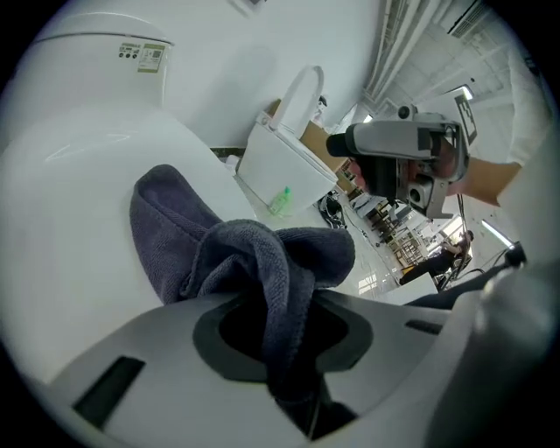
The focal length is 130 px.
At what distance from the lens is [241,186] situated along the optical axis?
3.060ft

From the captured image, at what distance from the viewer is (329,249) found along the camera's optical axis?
0.295 feet

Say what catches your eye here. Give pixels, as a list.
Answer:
- lid (61, 227)
- cloth (236, 254)

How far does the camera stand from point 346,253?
0.087 m

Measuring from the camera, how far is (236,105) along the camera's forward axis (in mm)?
704

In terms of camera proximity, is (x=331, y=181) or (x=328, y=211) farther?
(x=328, y=211)

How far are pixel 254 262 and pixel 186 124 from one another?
0.915m

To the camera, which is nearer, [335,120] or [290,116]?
[290,116]

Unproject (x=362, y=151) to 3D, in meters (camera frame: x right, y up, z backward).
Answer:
(0.070, 0.060, -0.093)

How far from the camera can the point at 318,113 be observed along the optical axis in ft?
3.730

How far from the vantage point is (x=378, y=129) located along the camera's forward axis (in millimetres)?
78

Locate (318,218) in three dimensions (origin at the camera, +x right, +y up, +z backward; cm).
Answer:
(40.5, 3.8, -131.7)

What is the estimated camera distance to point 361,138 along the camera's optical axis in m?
0.086

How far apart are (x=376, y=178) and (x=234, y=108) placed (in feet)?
3.341

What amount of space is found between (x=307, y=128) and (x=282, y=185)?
0.587 meters

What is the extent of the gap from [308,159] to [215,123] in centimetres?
66.4

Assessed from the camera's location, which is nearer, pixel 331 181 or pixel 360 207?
pixel 331 181

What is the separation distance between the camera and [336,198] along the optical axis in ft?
5.508
